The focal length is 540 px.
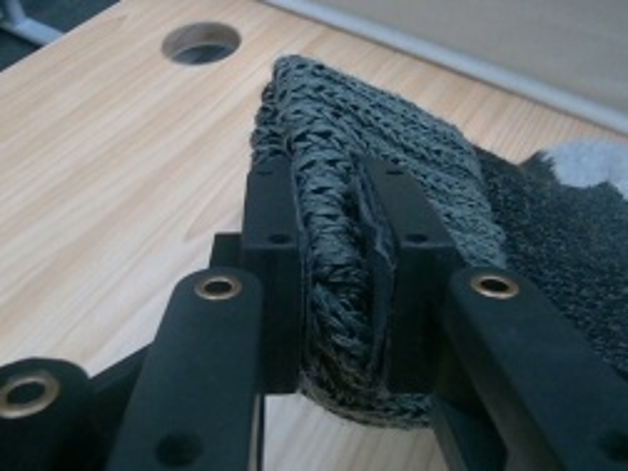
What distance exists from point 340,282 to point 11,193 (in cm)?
21.6

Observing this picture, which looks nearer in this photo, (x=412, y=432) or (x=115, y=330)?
(x=412, y=432)

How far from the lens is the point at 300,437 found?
182 millimetres

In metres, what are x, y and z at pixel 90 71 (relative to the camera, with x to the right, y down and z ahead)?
(-0.133, -0.098, 0.314)

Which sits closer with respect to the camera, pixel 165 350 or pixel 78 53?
pixel 165 350

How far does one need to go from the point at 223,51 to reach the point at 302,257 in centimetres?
26.9

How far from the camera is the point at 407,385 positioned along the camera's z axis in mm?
93

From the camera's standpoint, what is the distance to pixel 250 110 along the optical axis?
288mm

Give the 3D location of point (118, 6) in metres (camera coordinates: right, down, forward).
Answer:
(-0.135, -0.159, 0.362)

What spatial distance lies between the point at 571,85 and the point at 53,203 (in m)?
0.263

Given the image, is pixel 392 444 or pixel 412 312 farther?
pixel 392 444

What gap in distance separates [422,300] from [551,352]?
2.5cm

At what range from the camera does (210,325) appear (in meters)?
0.070

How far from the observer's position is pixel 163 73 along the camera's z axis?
12.29 inches

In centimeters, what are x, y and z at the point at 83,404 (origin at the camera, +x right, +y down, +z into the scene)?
(-2.6, 1.9, 6.0)

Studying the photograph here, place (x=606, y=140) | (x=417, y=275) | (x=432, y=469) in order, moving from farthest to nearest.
(x=606, y=140), (x=432, y=469), (x=417, y=275)

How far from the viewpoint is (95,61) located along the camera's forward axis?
12.65 inches

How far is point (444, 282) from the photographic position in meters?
0.087

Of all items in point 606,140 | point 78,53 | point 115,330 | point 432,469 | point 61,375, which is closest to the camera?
point 61,375

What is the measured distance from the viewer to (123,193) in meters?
0.252

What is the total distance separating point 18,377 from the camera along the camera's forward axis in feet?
0.204

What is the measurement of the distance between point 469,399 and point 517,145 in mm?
219

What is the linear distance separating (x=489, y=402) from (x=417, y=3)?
11.06 inches
